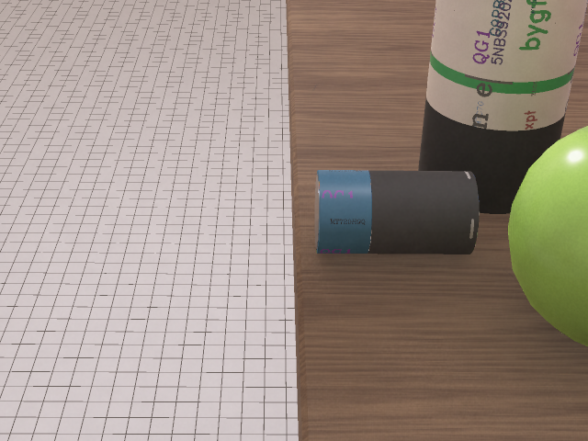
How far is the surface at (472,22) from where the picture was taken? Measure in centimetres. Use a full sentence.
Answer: From where the picture was taken, the surface at (472,22) is about 35.3 cm away.
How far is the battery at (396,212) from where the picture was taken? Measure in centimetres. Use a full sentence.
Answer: From where the picture was taken, the battery at (396,212) is about 34.3 cm away.
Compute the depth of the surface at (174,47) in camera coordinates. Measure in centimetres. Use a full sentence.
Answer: From the look of it, the surface at (174,47) is 296.7 cm from the camera.
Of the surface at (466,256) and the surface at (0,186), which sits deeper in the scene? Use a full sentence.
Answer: Of the two, the surface at (466,256) and the surface at (0,186), the farther is the surface at (0,186).
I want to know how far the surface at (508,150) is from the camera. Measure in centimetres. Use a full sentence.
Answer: Measured from the camera, the surface at (508,150) is 37.5 cm away.
